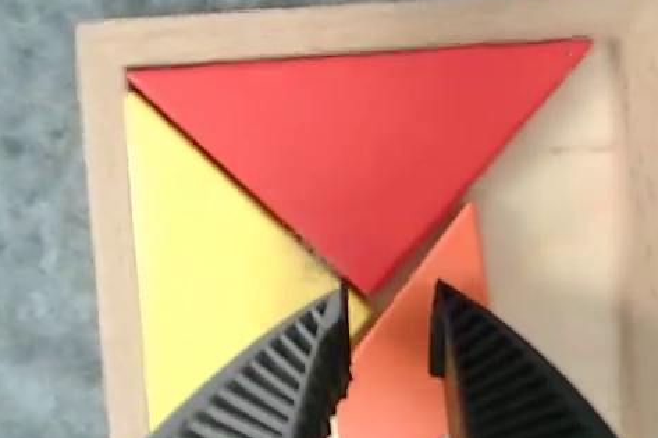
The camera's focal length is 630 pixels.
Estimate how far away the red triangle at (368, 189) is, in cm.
13.0
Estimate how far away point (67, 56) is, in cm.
14.2
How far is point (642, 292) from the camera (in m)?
0.131
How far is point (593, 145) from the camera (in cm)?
13.4
